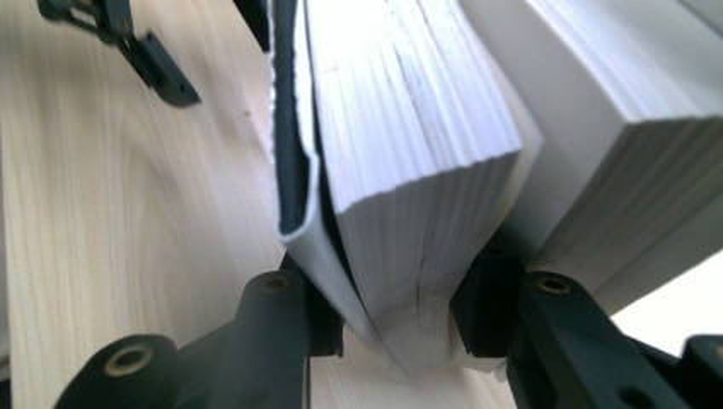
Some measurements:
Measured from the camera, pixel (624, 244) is 2.9 inches away.
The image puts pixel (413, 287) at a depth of 3.1 inches.
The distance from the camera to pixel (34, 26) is 10.8 inches.
